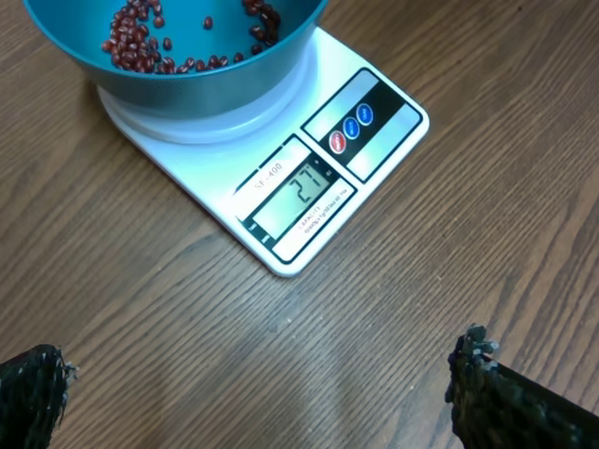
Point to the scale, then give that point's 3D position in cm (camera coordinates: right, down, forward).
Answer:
(323, 187), at (1.5, -2.3, 25.9)

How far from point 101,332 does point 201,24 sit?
0.687 feet

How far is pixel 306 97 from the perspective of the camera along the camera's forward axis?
27.2 cm

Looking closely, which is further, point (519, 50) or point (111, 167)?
point (519, 50)

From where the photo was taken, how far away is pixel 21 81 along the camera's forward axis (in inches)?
11.33

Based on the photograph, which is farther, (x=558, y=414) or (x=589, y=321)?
(x=589, y=321)

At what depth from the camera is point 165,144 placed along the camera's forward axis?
0.254m

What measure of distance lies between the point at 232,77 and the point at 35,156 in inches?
6.91

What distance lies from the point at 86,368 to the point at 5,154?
164 mm

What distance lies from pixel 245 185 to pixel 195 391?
0.126 metres

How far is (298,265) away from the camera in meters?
0.244

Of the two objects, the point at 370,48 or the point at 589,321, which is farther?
the point at 370,48

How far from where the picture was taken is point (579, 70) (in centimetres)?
32.4

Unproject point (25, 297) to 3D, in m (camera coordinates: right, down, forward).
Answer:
(-0.172, 0.046, 0.239)

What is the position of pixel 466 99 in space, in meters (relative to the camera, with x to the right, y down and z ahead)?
(0.122, -0.092, 0.309)

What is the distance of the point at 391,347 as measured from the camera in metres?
0.248

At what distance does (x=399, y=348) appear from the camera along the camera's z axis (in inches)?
9.76

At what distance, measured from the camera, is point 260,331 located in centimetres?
24.4
